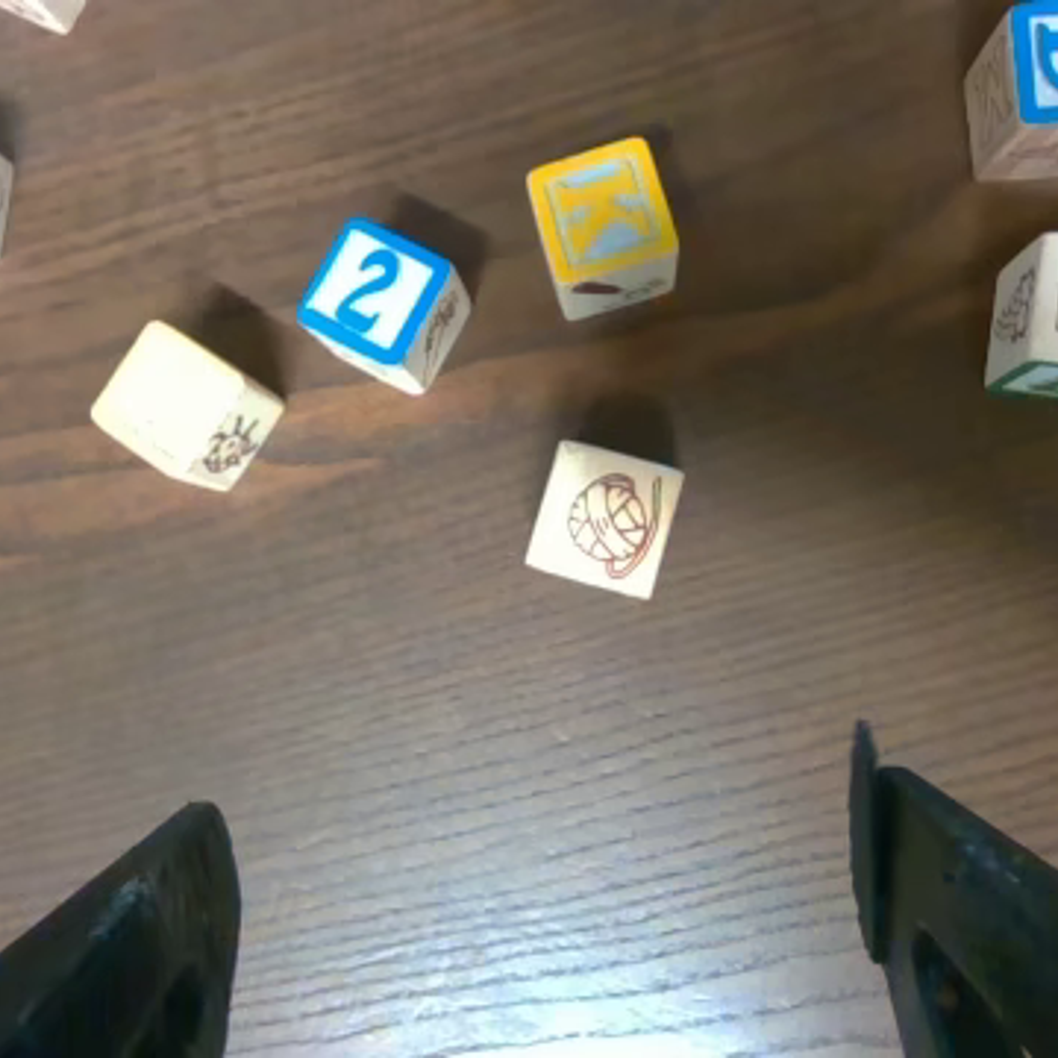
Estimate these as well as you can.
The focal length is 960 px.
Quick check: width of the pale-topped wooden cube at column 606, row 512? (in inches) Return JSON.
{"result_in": 1.2}

